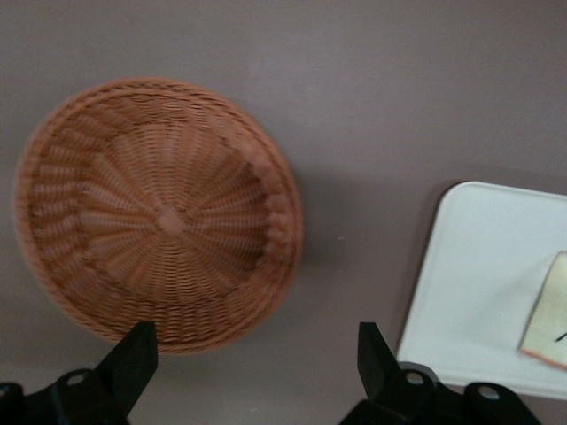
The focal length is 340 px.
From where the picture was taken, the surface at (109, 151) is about 0.374 m away.
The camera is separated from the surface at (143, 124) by 0.368 m.
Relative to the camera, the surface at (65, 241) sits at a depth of 0.385 m.
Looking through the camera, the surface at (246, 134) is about 0.329 m away.
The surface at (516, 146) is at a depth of 0.383 m.
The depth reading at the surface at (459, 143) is 0.383 m.
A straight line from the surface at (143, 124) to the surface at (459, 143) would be 0.348 m long.
